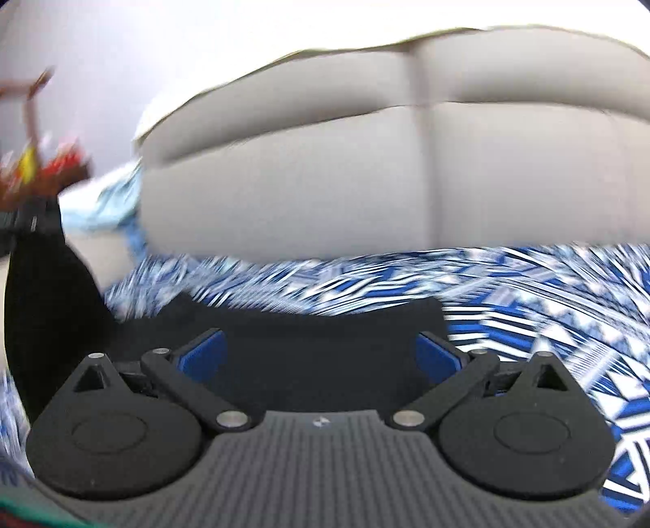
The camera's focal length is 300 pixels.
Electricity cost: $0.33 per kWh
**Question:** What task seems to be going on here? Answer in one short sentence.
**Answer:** A gripper seems to be handling a black piece of fabric, perhaps to fold or pick it up.

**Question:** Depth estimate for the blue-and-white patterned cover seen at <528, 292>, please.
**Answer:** By my estimate, the blue-and-white patterned cover seen at <528, 292> is 27.9 centimetres from the camera.

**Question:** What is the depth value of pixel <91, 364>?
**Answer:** The range from the camera to pixel <91, 364> is 7.0 centimetres.

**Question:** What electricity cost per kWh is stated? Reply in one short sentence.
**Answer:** The stated electricity cost is $0.33 per kWh.

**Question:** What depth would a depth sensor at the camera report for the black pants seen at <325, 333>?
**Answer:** From where the picture was taken, the black pants seen at <325, 333> are about 27.6 centimetres away.

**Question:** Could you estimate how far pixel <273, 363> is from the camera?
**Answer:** In camera coordinates, pixel <273, 363> has a depth of 23.7 centimetres.

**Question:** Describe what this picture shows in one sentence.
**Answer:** A dark two-fingered gripper with blue pads is in front of a black garment lying on a blue-and-white patterned cover, with a padded grey-beige backrest behind it.

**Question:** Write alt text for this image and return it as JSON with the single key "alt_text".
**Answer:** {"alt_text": "Gripper facing black fabric on a blue-and-white patterned cover, with a padded light backrest behind"}

